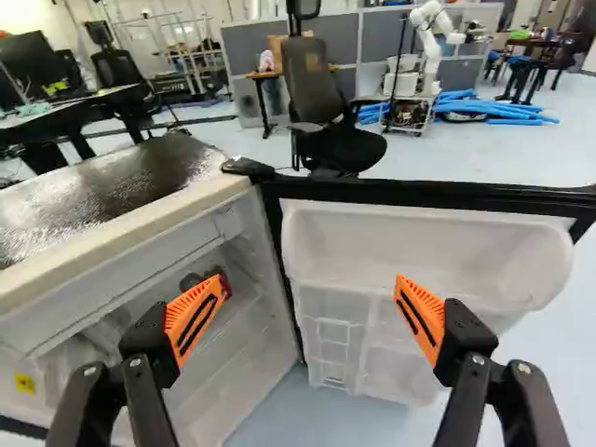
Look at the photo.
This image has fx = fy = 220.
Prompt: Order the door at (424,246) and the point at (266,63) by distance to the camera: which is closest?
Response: the door at (424,246)

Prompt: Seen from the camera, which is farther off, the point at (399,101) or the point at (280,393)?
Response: the point at (399,101)

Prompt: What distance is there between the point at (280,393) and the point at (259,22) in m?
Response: 3.50 metres

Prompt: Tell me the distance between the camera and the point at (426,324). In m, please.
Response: 0.13 metres

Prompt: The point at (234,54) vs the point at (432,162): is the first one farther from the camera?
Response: yes

